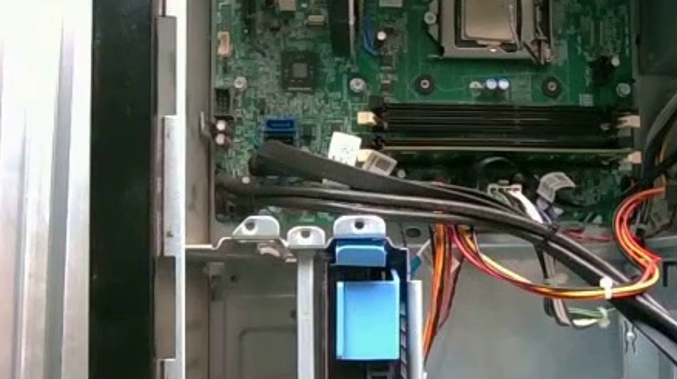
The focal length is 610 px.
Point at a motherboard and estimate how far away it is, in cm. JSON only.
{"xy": [437, 19], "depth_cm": 34.9}
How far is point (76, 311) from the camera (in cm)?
34.8
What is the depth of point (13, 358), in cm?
34.4
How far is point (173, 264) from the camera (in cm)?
18.9
